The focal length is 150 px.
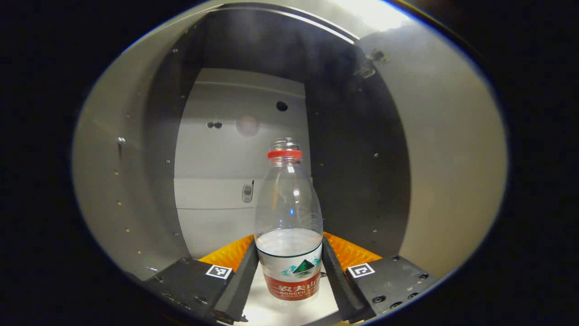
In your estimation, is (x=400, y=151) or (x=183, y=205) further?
(x=183, y=205)

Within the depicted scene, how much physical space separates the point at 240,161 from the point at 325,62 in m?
0.37

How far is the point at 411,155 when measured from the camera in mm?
160

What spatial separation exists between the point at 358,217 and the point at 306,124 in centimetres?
32.0

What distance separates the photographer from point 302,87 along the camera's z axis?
0.44 metres

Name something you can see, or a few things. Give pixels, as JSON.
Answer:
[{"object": "clear plastic bottle", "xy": [289, 218]}, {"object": "white shelf", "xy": [257, 308]}]

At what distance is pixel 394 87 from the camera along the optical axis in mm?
167

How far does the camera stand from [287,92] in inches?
16.27

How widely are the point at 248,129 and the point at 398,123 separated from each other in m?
0.32

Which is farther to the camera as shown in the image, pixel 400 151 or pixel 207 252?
pixel 207 252

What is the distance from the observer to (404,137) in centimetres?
16.9

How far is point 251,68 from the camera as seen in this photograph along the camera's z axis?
1.137 feet

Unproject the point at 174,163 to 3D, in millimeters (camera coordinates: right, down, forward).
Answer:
(-253, 0, 249)

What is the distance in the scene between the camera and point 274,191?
4.25 inches

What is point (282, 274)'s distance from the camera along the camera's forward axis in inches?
3.53

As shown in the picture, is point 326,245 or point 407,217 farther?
point 407,217

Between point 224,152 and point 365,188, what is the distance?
1.009 ft

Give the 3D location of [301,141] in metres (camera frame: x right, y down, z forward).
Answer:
(0.034, -0.069, 0.406)
